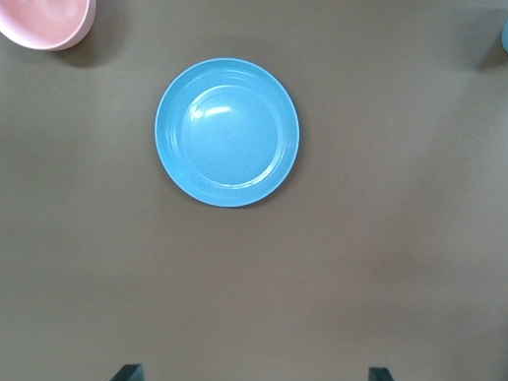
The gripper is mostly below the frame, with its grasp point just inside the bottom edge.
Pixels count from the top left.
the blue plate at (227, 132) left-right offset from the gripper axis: left by 2.6 inches
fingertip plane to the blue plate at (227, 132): 15.7 inches
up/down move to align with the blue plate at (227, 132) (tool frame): up by 6.5 inches
